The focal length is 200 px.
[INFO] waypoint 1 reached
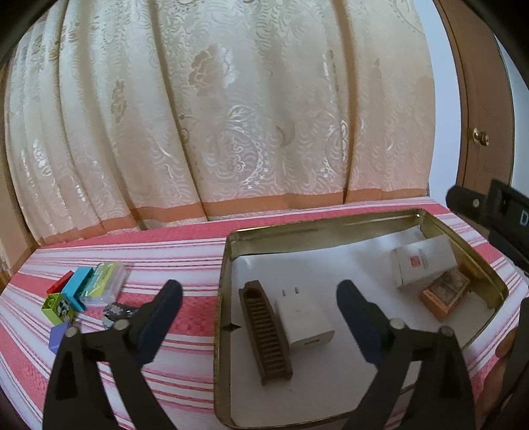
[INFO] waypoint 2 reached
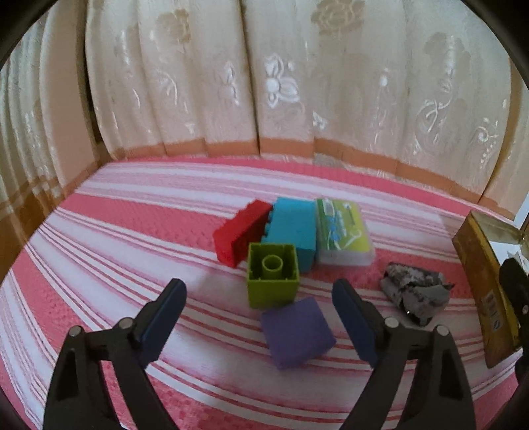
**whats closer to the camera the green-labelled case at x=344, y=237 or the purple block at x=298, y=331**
Going with the purple block.

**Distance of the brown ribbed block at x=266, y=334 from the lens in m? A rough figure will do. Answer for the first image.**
Depth: 0.14 m.

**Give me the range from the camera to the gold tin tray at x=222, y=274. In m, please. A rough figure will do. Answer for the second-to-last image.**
I'd estimate 0.17 m.

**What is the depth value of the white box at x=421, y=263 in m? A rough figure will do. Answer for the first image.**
It's about 0.15 m away.

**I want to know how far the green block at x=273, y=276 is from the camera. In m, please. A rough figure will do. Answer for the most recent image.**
0.13 m, roughly.

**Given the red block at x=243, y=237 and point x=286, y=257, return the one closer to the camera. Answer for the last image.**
point x=286, y=257

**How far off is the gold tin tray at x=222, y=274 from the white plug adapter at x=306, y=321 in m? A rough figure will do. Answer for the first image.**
~0.08 m

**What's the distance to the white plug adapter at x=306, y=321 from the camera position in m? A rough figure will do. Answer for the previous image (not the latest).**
0.14 m.

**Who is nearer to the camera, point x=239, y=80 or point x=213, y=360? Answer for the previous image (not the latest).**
point x=213, y=360

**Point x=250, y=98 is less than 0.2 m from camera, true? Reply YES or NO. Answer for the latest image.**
NO

